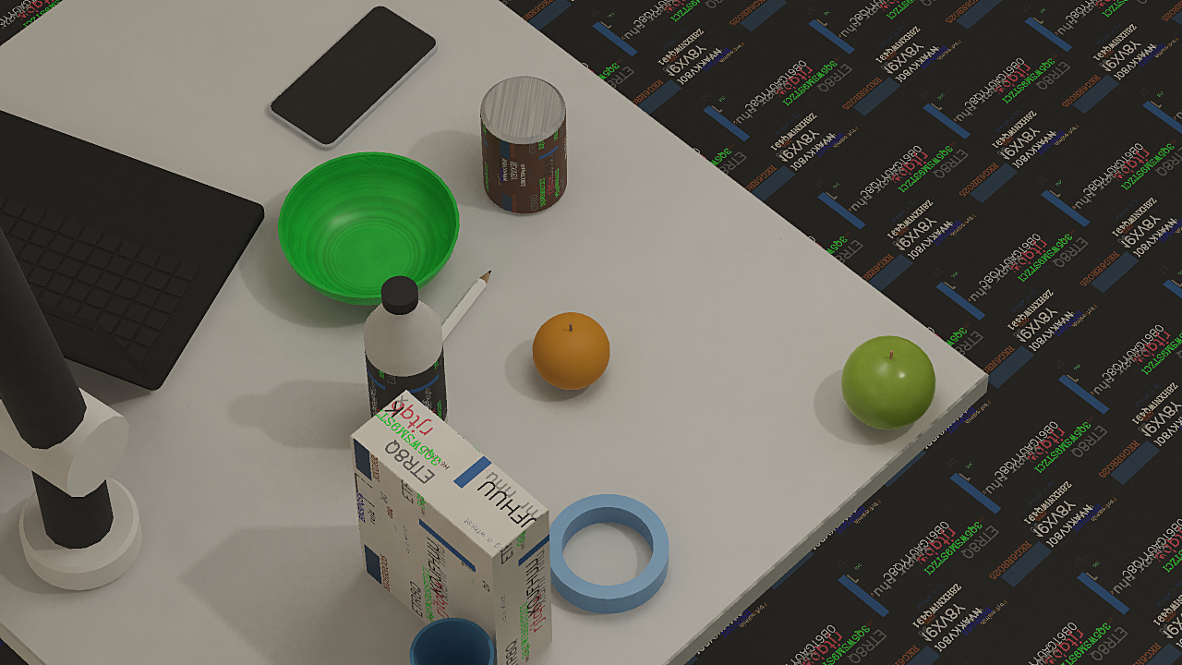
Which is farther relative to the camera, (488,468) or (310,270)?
(310,270)

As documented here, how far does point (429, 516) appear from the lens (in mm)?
3019

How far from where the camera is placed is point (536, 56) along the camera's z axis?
3515mm

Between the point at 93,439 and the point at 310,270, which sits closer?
the point at 93,439

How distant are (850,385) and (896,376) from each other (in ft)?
0.134

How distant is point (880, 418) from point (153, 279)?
64.4 cm

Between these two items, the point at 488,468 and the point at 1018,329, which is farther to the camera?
the point at 1018,329

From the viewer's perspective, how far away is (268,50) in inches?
138.63

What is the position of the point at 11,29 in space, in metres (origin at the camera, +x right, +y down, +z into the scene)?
(-0.685, -0.359, 4.575)

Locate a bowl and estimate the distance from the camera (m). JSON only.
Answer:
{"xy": [367, 225], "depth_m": 3.402}

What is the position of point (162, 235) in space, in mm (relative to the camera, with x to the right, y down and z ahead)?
(-375, -85, 3388)

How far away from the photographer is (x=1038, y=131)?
4.479 m

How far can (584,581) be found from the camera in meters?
3.170

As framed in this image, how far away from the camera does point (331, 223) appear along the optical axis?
11.145ft

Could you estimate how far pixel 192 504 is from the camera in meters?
3.243

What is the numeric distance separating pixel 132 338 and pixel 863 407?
2.070 feet

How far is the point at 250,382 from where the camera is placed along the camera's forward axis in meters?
3.313

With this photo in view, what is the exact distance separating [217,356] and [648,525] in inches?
16.32
